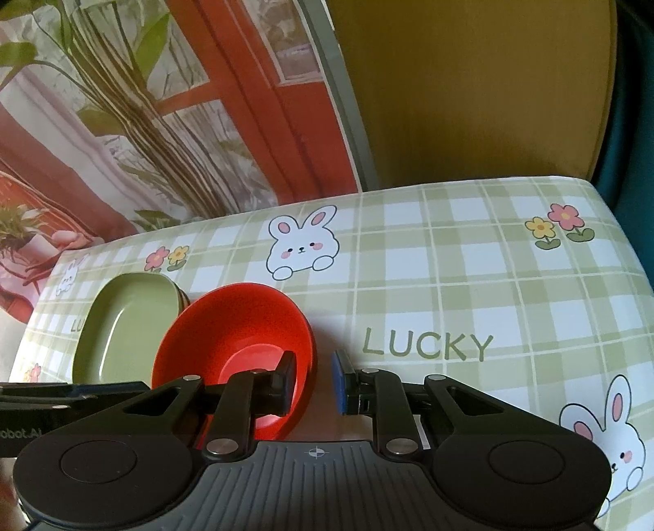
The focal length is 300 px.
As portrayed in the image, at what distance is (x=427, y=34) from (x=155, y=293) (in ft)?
1.165

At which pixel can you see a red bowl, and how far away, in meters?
(233,327), 0.197 meters

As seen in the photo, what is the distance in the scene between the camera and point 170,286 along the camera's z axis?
0.810ft

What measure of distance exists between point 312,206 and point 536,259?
0.764ft

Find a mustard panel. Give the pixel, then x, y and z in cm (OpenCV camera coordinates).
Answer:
(470, 90), at (15.4, -19.1, 22.4)

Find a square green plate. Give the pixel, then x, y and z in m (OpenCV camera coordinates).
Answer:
(123, 323), at (-0.204, 0.041, 0.283)

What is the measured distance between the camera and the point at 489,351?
180 millimetres

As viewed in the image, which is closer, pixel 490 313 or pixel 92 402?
pixel 92 402

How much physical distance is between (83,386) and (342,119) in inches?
12.04

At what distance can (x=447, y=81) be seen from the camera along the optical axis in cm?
22.3

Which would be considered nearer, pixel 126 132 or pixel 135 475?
pixel 135 475

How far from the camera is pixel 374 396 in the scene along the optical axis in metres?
0.085

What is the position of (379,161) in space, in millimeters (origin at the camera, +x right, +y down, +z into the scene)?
(74, -138, 313)

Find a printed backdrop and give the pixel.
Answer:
(184,123)

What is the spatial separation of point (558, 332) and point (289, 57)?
311 millimetres

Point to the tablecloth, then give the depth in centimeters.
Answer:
(450, 286), 21.8 centimeters

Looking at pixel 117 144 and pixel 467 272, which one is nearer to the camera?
pixel 467 272

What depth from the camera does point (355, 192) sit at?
1.114 feet

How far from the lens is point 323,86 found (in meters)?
0.236

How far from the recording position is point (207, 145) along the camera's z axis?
0.307 m

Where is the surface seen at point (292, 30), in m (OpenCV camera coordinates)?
(-0.017, -0.215, 0.190)

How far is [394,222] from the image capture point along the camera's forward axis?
0.272m
